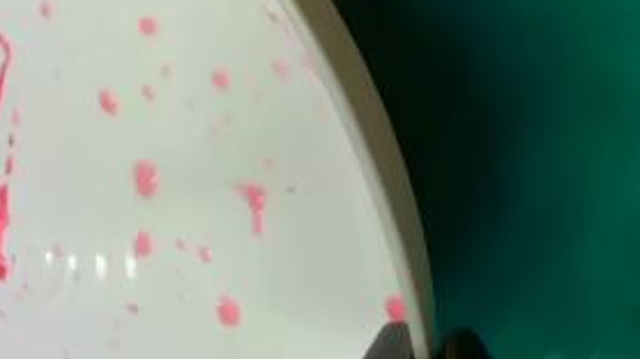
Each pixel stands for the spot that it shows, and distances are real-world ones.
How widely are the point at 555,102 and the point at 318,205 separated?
54mm

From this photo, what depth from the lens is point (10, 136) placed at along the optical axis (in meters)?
0.143

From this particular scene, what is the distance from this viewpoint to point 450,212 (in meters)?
0.154

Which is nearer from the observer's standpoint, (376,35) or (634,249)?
(634,249)

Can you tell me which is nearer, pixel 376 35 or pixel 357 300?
pixel 357 300

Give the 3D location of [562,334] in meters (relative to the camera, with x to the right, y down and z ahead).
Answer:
(0.047, 0.030, 0.144)

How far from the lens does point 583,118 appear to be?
0.437 ft

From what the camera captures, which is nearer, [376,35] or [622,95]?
[622,95]

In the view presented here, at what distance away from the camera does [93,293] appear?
0.147 meters

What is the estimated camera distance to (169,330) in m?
0.139

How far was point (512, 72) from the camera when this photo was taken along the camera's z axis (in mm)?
140

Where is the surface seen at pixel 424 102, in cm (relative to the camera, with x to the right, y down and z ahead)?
(2.2, -1.6, 15.3)

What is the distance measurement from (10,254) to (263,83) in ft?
0.246

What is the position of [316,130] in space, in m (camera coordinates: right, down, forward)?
(0.000, -0.007, 0.105)

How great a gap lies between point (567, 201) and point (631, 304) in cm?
2.2

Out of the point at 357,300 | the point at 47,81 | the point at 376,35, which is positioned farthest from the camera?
the point at 376,35

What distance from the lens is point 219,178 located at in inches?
4.72

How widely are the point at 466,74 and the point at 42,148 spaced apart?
0.079m

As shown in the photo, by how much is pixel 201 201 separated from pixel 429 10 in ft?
0.197

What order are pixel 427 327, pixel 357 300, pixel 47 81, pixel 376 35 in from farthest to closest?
pixel 376 35 → pixel 47 81 → pixel 357 300 → pixel 427 327

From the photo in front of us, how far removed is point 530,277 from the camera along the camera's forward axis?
5.75 inches

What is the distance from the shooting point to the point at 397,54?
154mm
